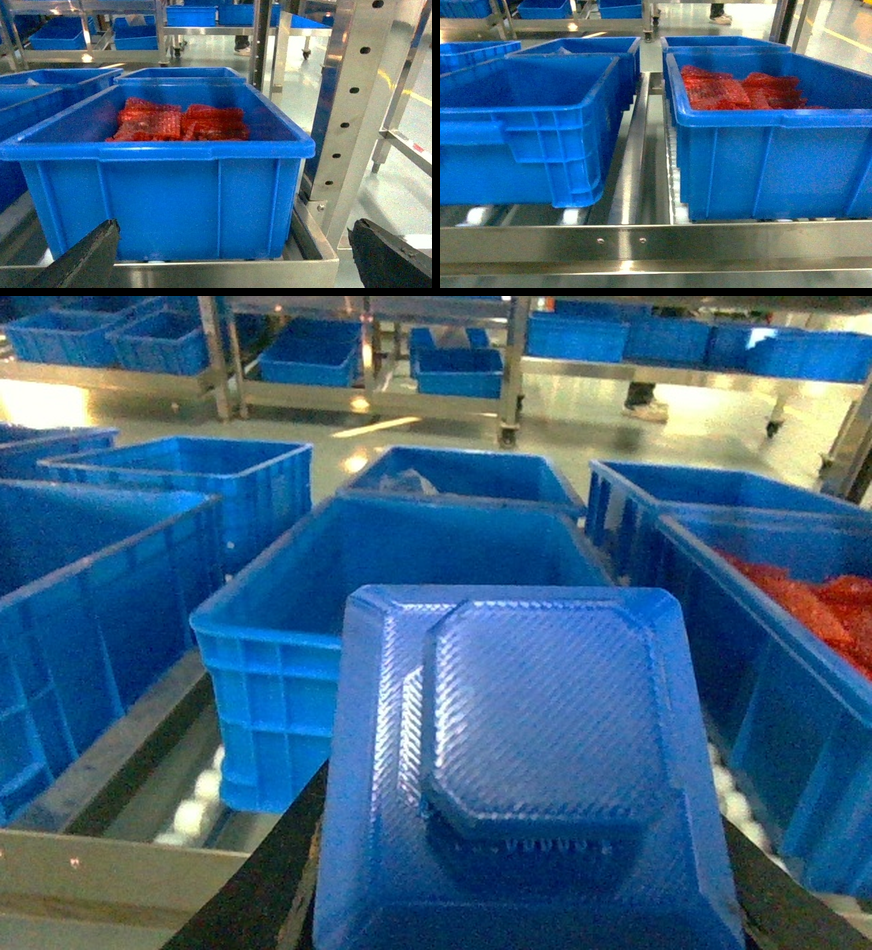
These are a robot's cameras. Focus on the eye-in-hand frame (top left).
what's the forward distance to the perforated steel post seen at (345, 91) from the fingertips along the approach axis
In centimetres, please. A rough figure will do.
Around 30 centimetres to go.
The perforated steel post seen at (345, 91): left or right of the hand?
I'm going with right.
